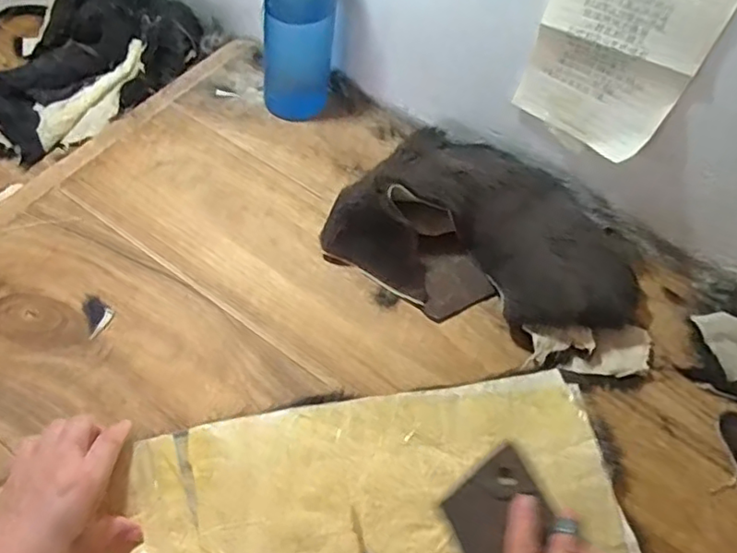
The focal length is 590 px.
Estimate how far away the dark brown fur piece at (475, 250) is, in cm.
62.1
